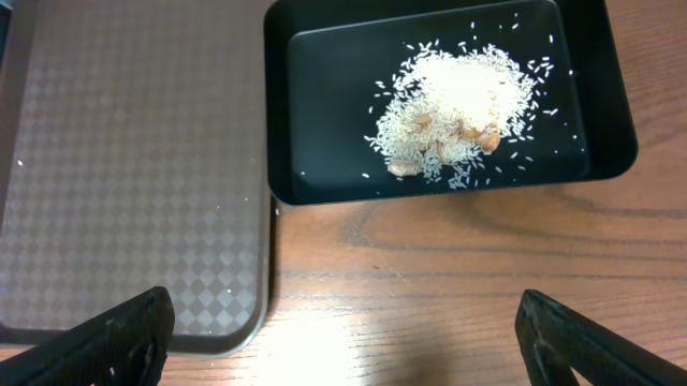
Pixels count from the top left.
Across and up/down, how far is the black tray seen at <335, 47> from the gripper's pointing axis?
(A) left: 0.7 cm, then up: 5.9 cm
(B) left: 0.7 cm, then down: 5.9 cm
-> A
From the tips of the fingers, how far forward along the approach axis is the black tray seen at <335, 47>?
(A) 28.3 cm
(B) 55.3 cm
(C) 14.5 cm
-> A
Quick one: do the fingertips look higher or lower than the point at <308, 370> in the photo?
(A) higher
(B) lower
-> A
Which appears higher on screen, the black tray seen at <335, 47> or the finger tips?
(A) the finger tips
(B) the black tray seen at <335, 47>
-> B
